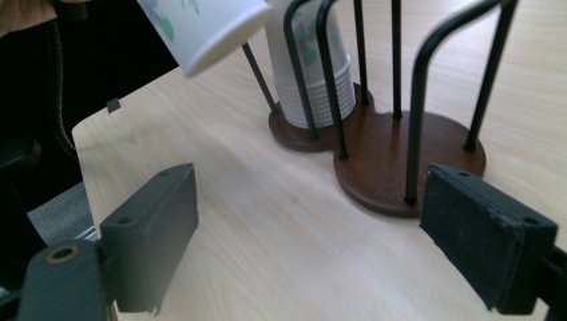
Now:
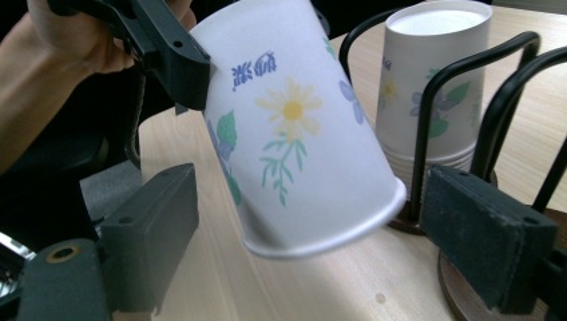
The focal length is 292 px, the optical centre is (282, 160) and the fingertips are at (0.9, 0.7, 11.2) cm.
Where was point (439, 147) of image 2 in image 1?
[315, 74]
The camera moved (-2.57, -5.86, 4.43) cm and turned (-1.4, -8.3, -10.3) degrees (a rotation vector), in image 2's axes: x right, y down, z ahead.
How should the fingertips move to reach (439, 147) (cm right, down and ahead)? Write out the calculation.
In image 1: (315, 74)
Lens distortion: small
With the camera's turn undone = (315, 74) rotated by (1.4, 8.3, 10.3) degrees = (375, 75)
Shift in y = 75 - 147 = -72 px
Pixels from centre = 75 - 160 = -85 px
Depth = (focal length * move down - pixels from centre * move ahead) / shift = (292 * (-5.86) - (-85) * 4.43) / (-72) = (-1711.12 - (-376.55)) / (-72) = -1334.57 / (-72) = 18.5 cm
Right of the camera = (x - centre x) * depth / focal length = (439 - 282) * 18.5 / 292 = 9.9 cm
Down from the camera = (y - centre y) * depth / focal length = (147 - 160) * 18.5 / 292 = -0.8 cm
Offset = (right, down, depth) - fingertips = (9.9, -0.8, 18.5) - (0.9, 0.7, 11.2) = (9.0, -1.5, 7.3) cm
Would closing now pinch that exact spot? no
